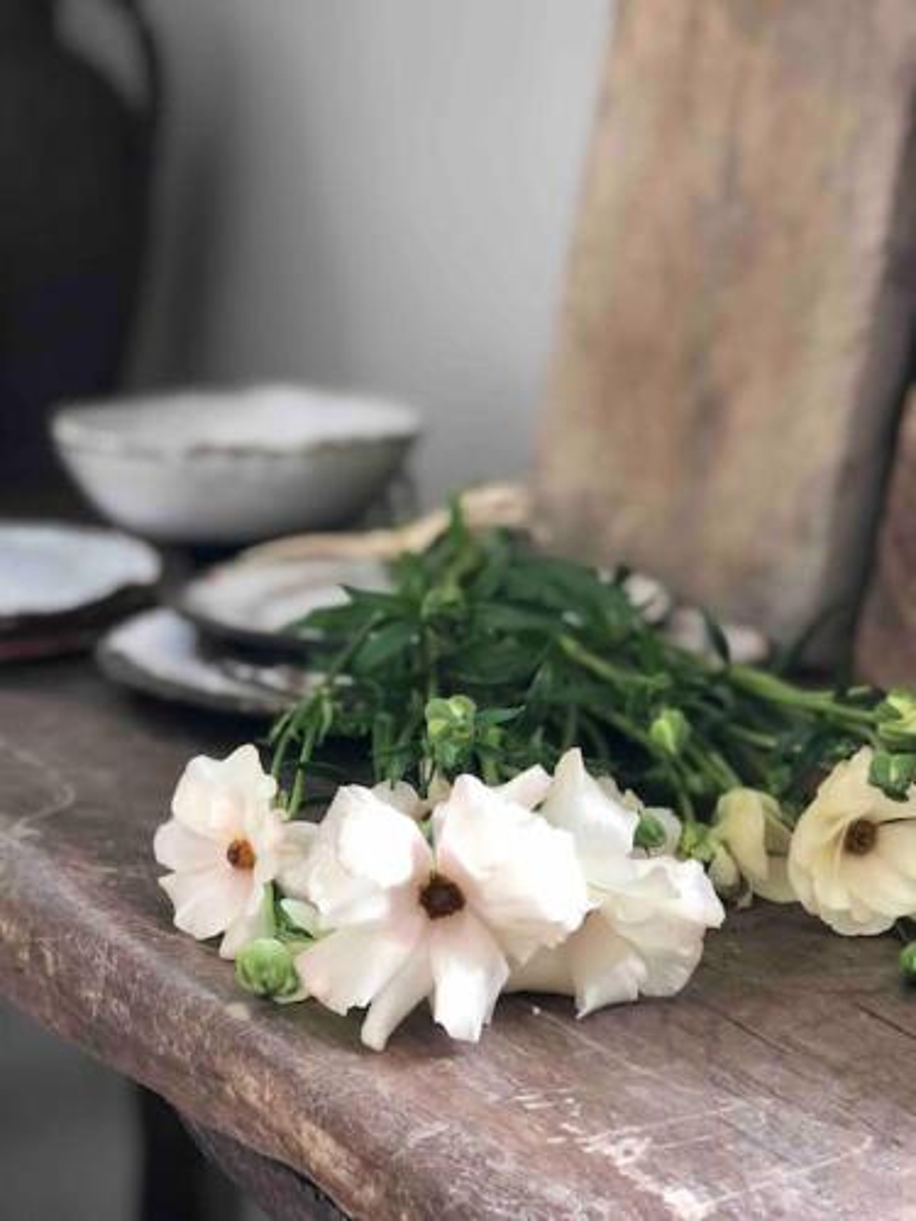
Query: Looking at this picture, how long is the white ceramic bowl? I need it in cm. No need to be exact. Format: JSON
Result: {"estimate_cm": 14}
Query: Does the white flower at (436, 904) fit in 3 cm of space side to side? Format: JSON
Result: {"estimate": false}
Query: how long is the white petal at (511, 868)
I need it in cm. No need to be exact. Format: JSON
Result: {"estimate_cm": 5}
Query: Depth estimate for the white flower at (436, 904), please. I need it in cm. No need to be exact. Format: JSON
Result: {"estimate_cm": 87}
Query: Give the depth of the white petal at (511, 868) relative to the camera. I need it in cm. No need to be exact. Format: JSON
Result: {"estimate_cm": 86}
